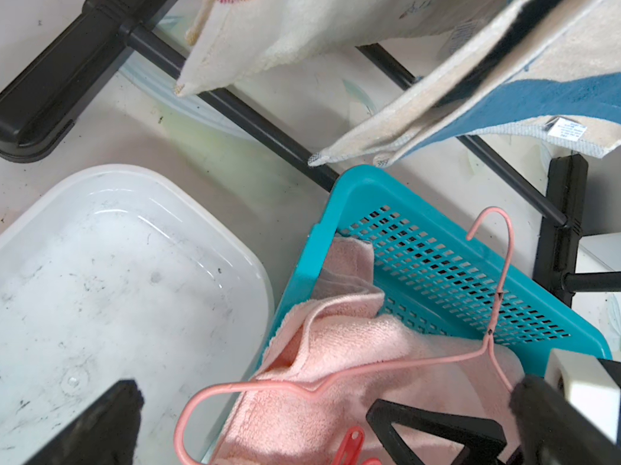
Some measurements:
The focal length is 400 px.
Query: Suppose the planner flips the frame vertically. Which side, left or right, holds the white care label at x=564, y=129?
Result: Right
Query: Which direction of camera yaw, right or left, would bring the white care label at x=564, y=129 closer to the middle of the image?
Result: Right
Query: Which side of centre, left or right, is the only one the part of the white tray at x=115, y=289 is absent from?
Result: Right
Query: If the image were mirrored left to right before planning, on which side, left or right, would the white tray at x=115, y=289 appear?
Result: Right
